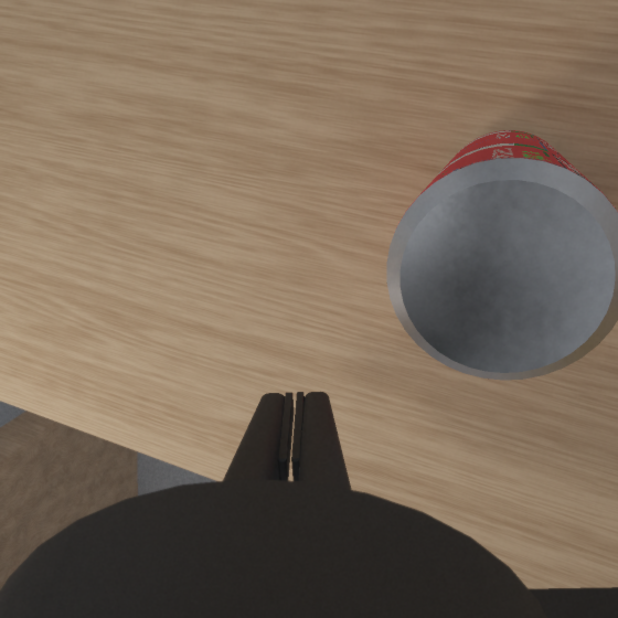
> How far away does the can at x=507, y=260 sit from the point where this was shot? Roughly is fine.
Around 11 cm.
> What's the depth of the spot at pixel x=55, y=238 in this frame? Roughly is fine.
About 33 cm.
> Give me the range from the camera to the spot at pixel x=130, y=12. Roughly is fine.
Roughly 26 cm.
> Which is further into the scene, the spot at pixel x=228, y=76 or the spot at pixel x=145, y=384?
the spot at pixel x=145, y=384
